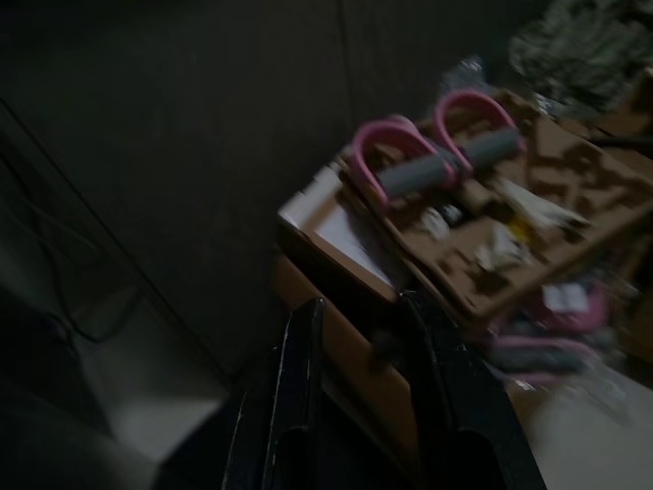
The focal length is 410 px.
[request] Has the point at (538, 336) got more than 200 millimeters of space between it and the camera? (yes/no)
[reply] Yes
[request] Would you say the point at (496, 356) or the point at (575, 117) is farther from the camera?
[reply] point at (575, 117)
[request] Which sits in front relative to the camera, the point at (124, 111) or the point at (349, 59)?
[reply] point at (124, 111)
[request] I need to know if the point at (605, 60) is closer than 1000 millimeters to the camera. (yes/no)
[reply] Yes
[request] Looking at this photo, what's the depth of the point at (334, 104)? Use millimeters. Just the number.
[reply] 626
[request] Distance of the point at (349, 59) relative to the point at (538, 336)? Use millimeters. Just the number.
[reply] 458
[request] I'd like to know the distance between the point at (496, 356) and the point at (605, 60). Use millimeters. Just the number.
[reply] 589
